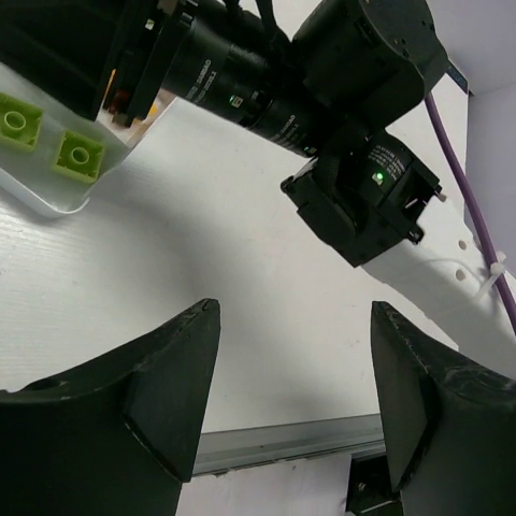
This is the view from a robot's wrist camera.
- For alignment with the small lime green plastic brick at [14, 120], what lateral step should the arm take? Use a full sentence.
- The left/right gap between the gripper fingers and the small lime green plastic brick at [14, 120] measures 213 millimetres left.
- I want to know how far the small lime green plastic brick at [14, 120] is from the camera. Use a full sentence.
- Along the camera's viewing axis, the small lime green plastic brick at [14, 120] is 307 millimetres out.
